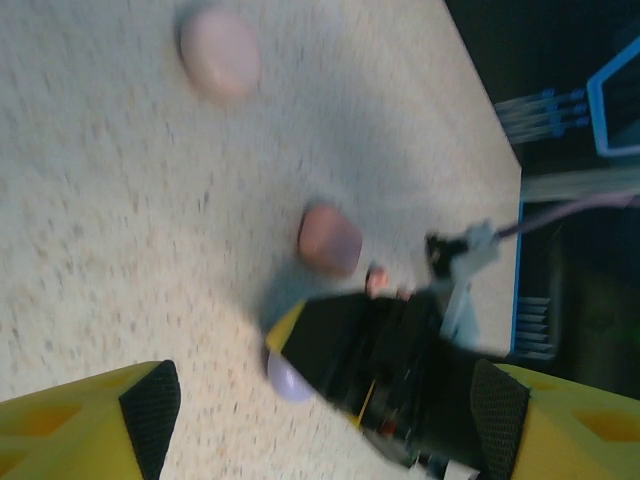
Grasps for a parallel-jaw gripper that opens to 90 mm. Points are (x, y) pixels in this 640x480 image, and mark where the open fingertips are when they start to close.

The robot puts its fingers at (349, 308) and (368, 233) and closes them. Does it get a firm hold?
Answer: No

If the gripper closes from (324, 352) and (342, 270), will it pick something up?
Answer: No

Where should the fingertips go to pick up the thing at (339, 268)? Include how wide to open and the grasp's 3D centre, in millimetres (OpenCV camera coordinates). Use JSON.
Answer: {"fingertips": [[320, 290], [342, 209]], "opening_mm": 68, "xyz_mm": [9, 7, 300]}

